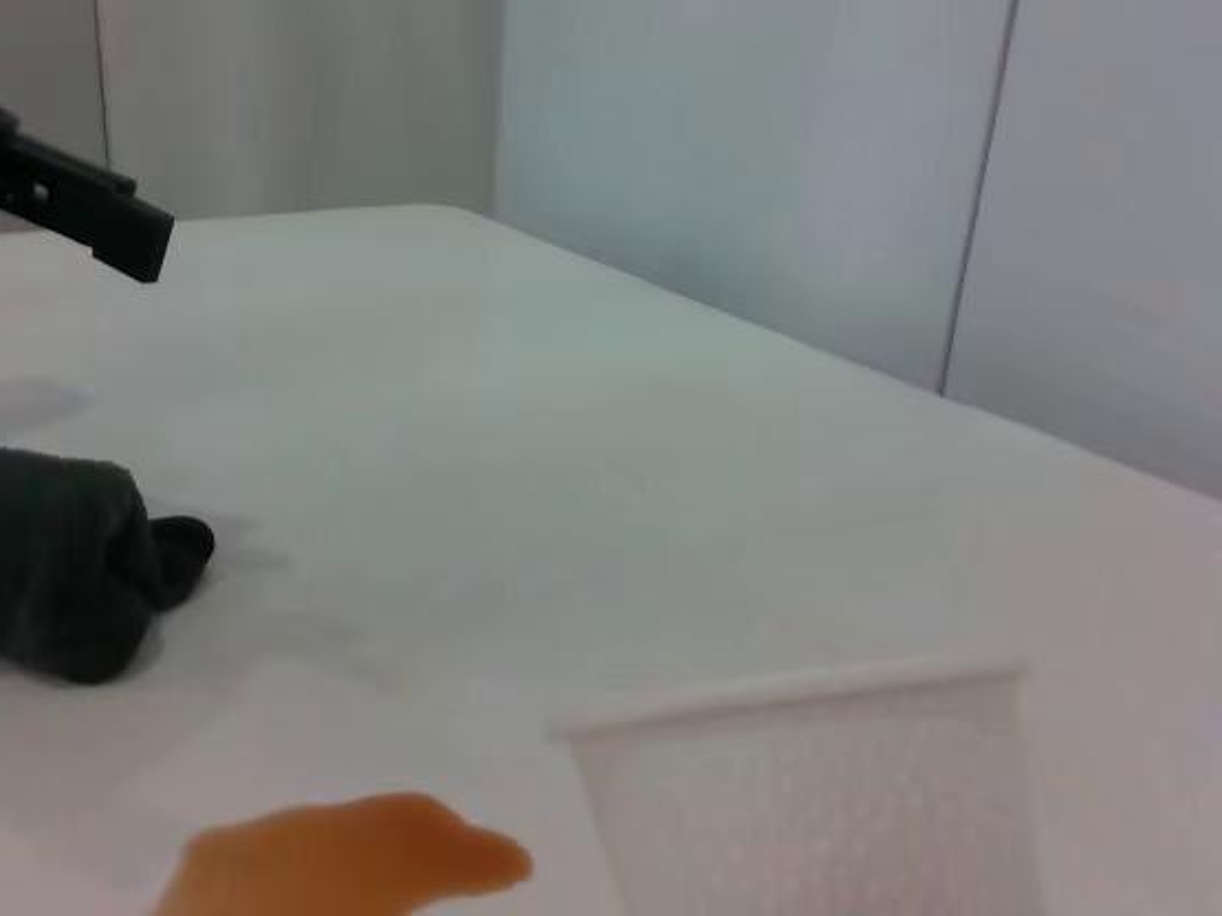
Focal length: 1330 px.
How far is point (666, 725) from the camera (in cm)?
32.3
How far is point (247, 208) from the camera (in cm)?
151.3
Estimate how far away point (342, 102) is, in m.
1.303
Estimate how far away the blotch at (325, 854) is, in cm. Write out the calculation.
True size ≈ 7.0 cm
Edges: (181, 854), (529, 854)
Apparent size = 529 − 181 = 348 px
Depth = focal length × true size ÷ apparent size = 1330 × 7.0 ÷ 348 = 26.8 cm
